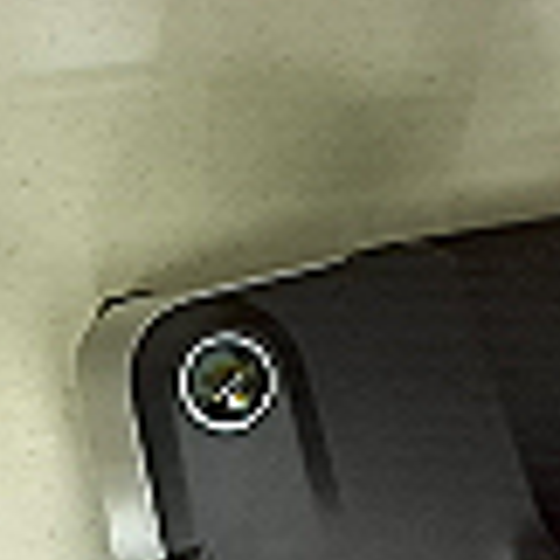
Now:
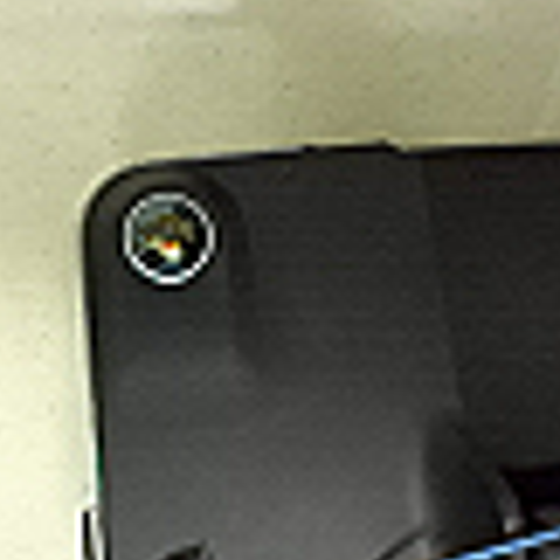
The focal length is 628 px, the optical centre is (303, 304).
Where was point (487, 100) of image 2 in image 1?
[452, 157]
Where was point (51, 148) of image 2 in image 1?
[17, 247]
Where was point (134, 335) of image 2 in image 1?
[201, 490]
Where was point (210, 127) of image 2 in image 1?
[187, 209]
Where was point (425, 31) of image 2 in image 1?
[386, 93]
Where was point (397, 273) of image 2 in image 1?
[455, 380]
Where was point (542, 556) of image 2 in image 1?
out of view
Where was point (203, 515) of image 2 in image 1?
out of view
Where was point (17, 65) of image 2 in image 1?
out of view
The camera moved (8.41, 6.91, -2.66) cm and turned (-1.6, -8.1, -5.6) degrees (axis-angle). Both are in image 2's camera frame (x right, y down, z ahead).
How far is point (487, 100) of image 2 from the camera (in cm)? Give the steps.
Match in image 1: (452, 157)
Lens distortion: small
Corrected for the turn = (452, 157) rotated by (1.6, 8.1, 5.6) degrees = (567, 152)
Shift in x = 567 - 487 = 80 px
Pixels from centre = 567 - 303 = 264 px
Depth = (focal length * move right - pixels from centre * move ahead) / shift = (628 * 8.41 - 264 * (-2.66)) / 80 = (5281.48 - (-702.24)) / 80 = 5983.72 / 80 = 74.8 cm
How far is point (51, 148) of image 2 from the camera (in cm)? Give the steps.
Match in image 1: (17, 247)
Lens distortion: small
Corrected for the turn = (17, 247) rotated by (1.6, 8.1, 5.6) degrees = (125, 210)
Shift in x = 125 - 51 = 74 px
Pixels from centre = 125 - 303 = -178 px
Depth = (focal length * move right - pixels from centre * move ahead) / shift = (628 * 8.41 - (-178) * (-2.66)) / 74 = (5281.48 - 473.48) / 74 = 4808 / 74 = 65.0 cm
